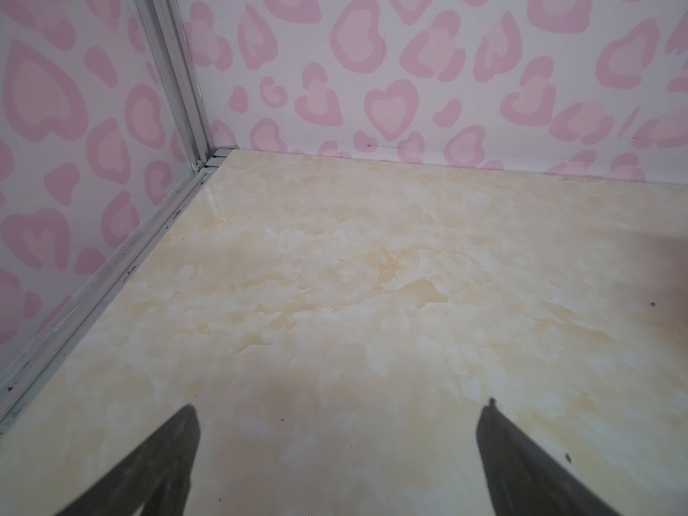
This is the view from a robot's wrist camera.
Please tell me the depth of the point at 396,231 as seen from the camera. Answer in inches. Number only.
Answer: 12.3
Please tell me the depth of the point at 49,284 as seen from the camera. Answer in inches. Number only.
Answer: 10.6
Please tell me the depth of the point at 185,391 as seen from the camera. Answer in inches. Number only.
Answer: 7.6
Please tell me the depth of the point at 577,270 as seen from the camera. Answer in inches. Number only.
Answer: 11.0
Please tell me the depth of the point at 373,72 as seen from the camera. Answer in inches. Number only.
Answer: 14.9
